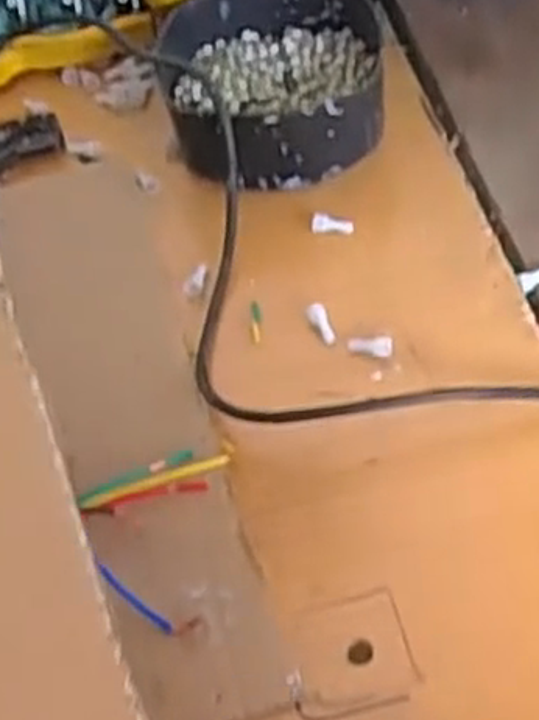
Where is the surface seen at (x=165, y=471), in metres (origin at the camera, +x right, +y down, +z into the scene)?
(-0.043, 0.047, 0.454)

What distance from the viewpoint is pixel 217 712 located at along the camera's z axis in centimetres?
38.6

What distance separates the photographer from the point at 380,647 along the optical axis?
0.40 m

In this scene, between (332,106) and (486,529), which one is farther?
(332,106)

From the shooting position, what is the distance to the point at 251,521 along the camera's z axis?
43.9cm

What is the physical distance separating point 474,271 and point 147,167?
0.20 metres

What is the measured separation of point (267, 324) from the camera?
515 millimetres

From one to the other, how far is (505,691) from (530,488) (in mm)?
90

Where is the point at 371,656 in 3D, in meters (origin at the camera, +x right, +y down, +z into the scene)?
(0.039, 0.113, 0.396)

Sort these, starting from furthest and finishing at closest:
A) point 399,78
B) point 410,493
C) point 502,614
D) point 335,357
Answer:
1. point 399,78
2. point 335,357
3. point 410,493
4. point 502,614

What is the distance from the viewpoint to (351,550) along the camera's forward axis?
1.400ft

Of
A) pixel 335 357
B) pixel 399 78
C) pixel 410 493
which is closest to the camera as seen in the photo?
pixel 410 493

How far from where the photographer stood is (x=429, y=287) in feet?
1.68

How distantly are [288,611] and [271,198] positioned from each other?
241 mm

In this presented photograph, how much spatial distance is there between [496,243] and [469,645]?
0.22 metres

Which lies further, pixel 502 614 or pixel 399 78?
pixel 399 78

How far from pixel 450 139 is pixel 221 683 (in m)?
0.33

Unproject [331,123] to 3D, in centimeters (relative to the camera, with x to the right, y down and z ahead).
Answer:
(3.2, -11.8, 54.5)

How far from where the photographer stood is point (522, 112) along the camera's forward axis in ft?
1.98

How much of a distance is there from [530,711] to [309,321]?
0.699 feet

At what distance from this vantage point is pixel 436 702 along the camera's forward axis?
37.9cm

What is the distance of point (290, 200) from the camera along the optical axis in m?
0.57

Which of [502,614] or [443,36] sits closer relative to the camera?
[502,614]
